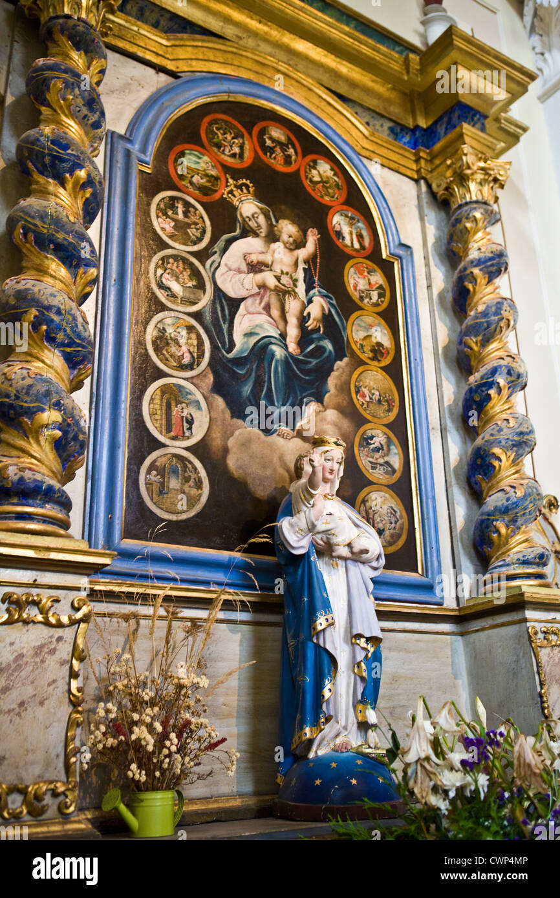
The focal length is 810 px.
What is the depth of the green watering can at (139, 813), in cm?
313.1
